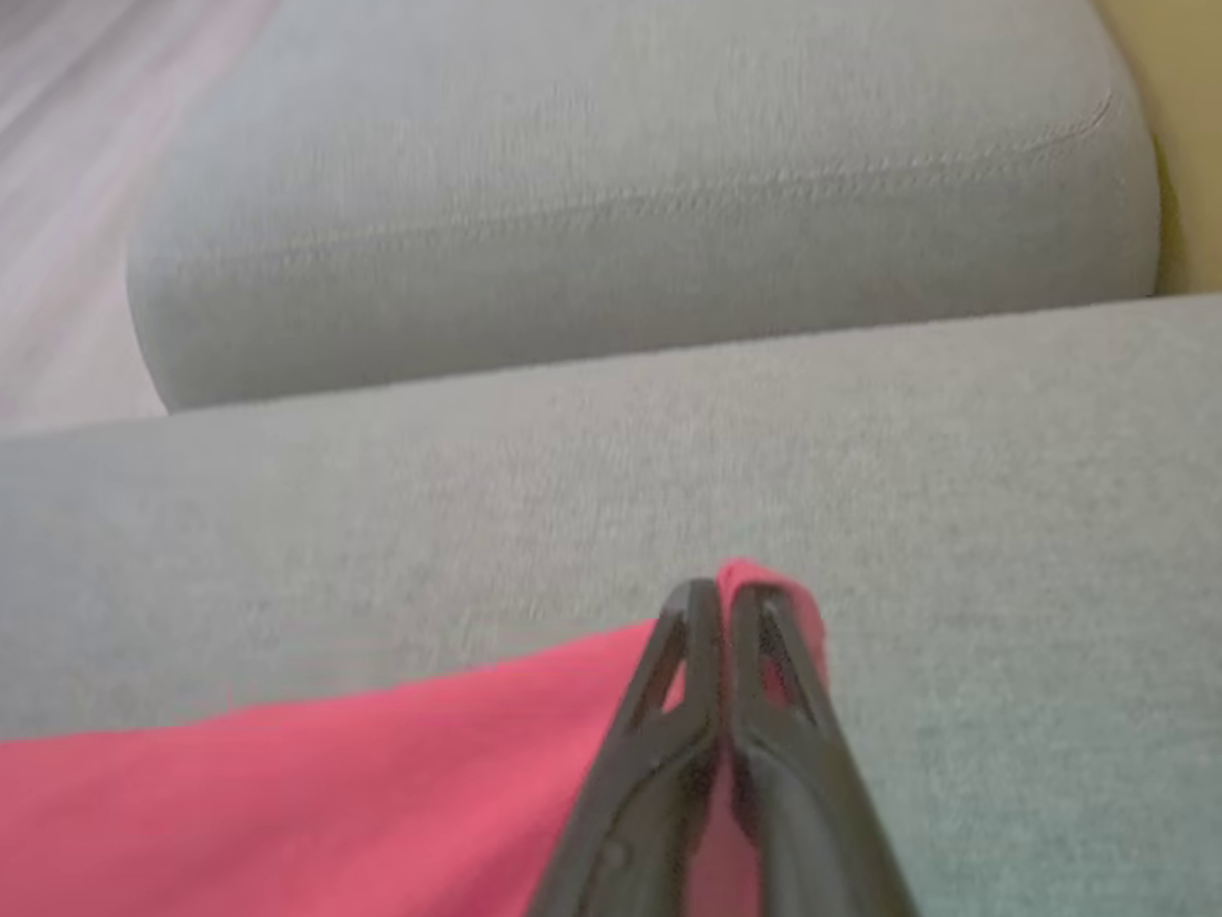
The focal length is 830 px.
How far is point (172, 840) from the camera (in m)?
0.167
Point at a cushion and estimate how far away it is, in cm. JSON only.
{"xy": [649, 105], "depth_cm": 39.4}
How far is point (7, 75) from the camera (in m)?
1.634
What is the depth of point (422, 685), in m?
0.187
